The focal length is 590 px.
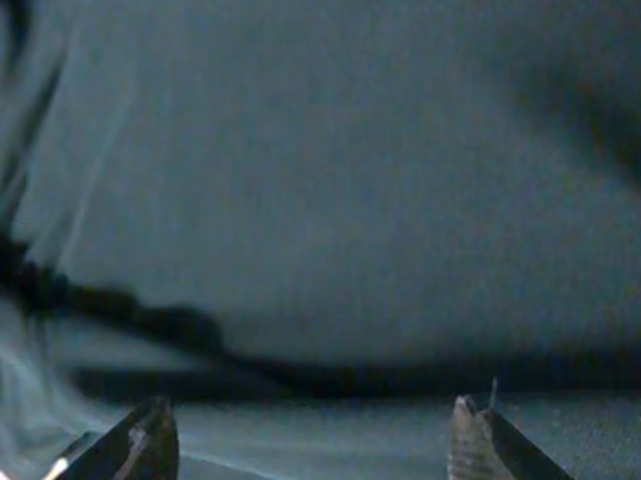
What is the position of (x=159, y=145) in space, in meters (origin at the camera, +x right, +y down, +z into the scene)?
(-0.068, -0.040, 0.248)

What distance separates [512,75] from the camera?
152mm

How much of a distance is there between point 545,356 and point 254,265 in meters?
0.106

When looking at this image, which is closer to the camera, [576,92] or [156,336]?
[576,92]

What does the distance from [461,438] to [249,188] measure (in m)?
0.143

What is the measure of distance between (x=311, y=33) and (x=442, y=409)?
12.4 centimetres

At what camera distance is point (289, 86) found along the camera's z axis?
200 mm

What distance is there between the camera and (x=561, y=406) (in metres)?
0.150

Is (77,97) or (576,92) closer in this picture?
(576,92)

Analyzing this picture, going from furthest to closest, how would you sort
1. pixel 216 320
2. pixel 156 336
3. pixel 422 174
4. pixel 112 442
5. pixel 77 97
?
pixel 77 97 → pixel 156 336 → pixel 216 320 → pixel 422 174 → pixel 112 442

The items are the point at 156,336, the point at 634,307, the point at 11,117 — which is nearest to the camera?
the point at 634,307

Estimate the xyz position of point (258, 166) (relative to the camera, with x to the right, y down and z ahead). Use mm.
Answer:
(-22, -26, 213)

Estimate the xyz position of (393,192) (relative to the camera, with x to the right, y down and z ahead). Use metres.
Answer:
(0.022, -0.014, 0.178)

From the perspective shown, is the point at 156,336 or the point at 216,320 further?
the point at 156,336

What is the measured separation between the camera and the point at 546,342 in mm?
152

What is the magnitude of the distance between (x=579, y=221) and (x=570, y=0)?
5.3 centimetres

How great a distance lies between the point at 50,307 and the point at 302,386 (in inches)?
6.77

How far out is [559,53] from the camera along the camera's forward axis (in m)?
0.144

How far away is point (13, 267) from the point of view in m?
0.339

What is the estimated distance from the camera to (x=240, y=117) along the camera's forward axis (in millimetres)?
216

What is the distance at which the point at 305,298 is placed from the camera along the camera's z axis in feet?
0.667

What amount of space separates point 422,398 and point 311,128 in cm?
9.2

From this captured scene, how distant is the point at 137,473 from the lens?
0.241 ft
